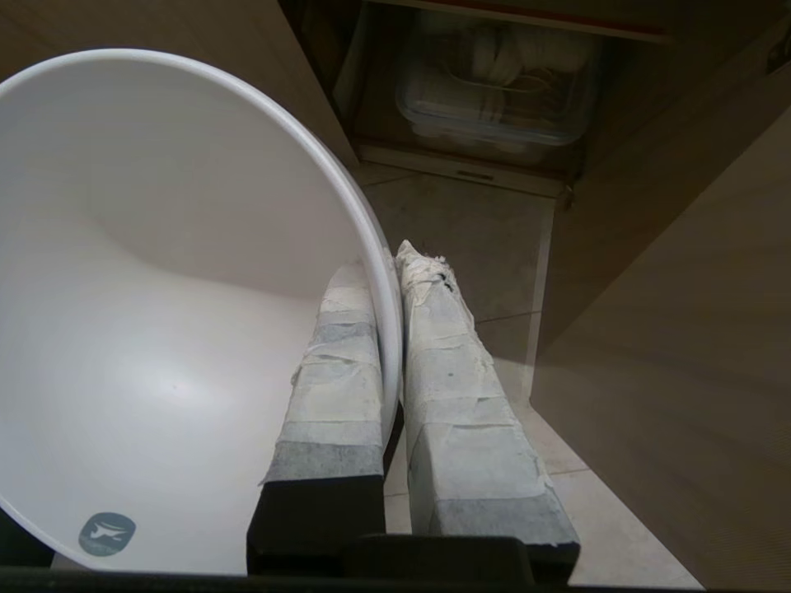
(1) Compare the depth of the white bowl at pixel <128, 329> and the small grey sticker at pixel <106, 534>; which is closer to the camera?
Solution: The small grey sticker
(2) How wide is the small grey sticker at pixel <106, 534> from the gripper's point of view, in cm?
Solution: ~1.2cm
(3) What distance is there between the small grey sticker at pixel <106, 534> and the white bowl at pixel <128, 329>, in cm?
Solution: ~6.0cm
